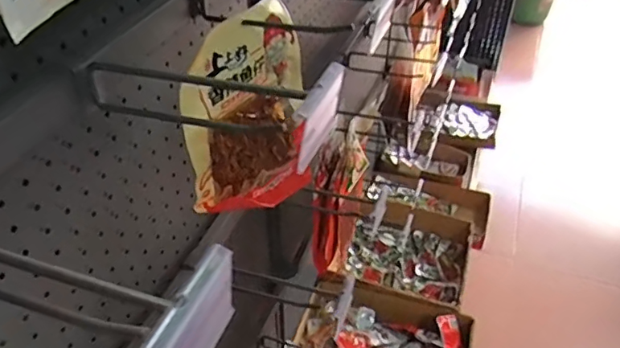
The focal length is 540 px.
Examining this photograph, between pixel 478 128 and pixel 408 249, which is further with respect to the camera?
pixel 478 128

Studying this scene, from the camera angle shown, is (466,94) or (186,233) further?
(466,94)

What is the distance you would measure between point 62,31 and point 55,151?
9.2 centimetres

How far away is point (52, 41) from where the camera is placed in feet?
1.28

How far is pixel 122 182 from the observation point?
0.51 m

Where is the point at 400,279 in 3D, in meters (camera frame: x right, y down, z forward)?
(0.257, 0.301, 1.535)

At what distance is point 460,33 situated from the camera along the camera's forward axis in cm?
201.3

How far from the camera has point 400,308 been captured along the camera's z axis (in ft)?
4.47

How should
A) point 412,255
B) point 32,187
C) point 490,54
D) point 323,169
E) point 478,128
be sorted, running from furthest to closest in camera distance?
point 490,54 → point 478,128 → point 412,255 → point 323,169 → point 32,187

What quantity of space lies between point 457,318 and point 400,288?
8.73 inches

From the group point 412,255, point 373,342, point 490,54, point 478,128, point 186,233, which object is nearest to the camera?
point 186,233

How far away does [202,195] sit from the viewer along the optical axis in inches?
22.59

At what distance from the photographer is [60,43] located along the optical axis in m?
0.40

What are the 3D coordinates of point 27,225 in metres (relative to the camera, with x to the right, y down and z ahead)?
(-0.218, 0.040, 0.405)

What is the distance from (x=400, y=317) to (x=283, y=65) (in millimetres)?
959

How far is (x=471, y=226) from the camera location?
62.68 inches

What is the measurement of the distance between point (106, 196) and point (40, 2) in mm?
222

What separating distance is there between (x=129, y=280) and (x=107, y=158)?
0.14m

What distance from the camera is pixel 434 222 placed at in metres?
1.63

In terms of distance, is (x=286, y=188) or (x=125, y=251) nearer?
(x=125, y=251)

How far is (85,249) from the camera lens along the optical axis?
477 mm

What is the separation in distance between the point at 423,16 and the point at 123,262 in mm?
953

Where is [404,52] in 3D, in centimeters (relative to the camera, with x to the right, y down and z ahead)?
(21.5, -27.6, 124.0)
